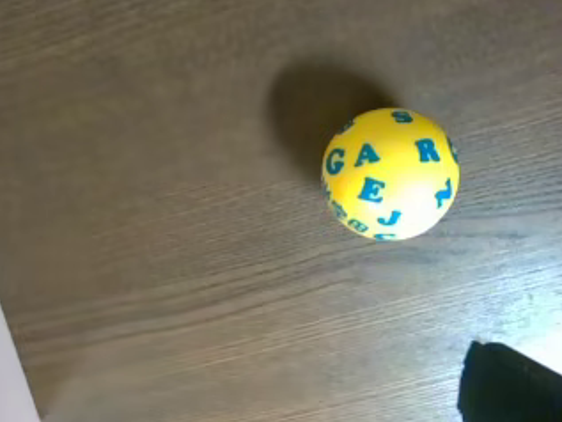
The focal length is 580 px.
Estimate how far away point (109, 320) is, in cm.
35.0
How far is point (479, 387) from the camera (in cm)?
9.1
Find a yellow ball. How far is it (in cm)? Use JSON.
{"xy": [389, 156], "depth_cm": 26.3}
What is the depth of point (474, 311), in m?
0.333
